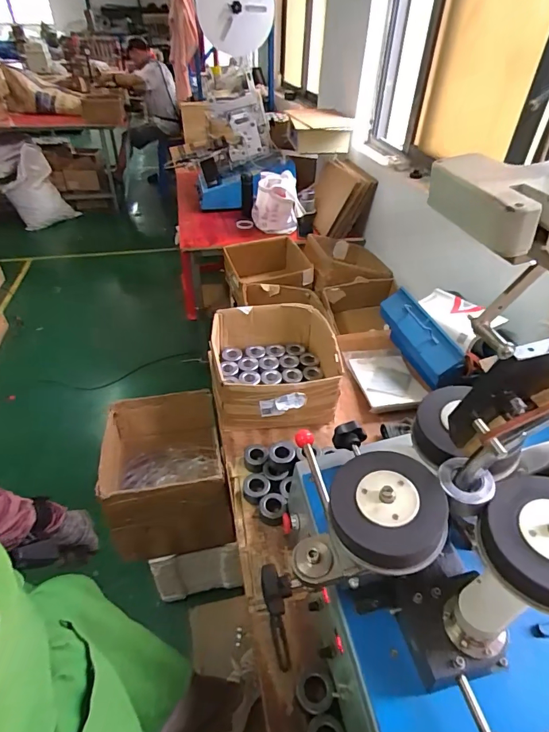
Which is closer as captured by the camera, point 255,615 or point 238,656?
point 255,615

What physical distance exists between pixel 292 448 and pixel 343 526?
1.668 ft

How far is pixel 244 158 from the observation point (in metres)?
2.10

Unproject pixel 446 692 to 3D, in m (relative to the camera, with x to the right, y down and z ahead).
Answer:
(0.219, 0.415, 0.524)

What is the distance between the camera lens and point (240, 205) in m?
2.11

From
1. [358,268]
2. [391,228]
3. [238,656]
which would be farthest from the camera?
[391,228]

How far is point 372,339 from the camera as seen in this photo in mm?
1408

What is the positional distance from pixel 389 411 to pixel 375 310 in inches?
29.64

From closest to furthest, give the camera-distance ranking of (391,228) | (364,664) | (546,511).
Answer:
(546,511) < (364,664) < (391,228)

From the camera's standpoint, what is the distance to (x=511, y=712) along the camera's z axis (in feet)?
1.65

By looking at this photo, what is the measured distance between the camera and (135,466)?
123.3 centimetres

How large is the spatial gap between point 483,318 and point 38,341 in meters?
2.62

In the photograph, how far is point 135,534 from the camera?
1.06 metres

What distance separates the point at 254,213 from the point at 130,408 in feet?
3.95

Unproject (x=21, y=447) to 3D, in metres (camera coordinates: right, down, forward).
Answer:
(-1.111, 0.357, 1.803)

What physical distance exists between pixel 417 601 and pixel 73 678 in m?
0.41

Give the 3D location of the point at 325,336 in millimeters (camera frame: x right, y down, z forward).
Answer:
(153, -87, 1237)

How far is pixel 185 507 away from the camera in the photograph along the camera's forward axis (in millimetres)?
1040

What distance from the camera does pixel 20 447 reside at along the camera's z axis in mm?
1800

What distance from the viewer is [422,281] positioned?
195.5 centimetres

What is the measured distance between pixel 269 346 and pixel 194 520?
0.54 m

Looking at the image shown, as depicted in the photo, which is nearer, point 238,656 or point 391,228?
point 238,656

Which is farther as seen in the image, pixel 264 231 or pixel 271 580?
pixel 264 231
